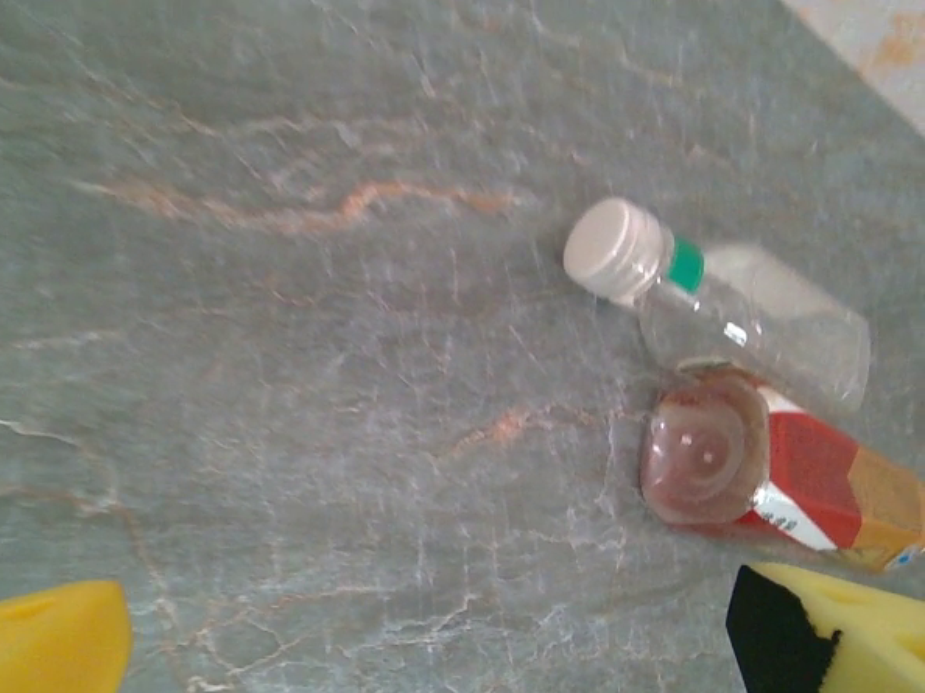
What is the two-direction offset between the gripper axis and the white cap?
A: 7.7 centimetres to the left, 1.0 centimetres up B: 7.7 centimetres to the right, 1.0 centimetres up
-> B
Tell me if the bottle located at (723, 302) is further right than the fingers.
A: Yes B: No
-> A
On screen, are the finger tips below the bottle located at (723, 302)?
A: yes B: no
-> A
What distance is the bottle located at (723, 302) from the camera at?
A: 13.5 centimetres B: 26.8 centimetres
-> B
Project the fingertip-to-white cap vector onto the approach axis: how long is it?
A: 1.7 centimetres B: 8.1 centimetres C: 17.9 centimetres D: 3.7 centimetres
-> C
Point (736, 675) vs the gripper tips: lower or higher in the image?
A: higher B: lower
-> B
